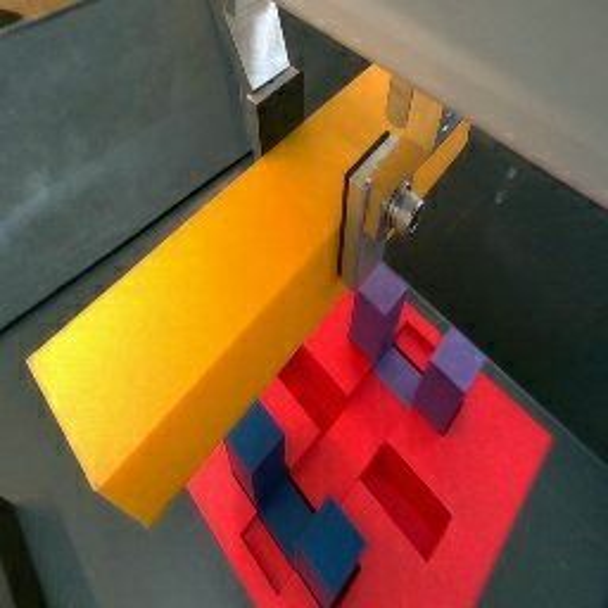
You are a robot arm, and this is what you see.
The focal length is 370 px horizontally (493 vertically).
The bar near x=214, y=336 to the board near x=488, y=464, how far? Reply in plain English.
Roughly 10.6in.
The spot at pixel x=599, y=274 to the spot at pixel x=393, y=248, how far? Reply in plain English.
Roughly 7.7in.
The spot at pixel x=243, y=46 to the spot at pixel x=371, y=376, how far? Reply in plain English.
Roughly 10.1in.
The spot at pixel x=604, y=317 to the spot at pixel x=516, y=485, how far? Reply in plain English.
Roughly 5.0in.
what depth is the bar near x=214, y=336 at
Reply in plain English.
That's 3.9in.
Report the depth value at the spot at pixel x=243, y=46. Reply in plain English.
The spot at pixel x=243, y=46 sits about 4.7in away.
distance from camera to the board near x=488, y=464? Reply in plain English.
Roughly 11.3in from the viewpoint.
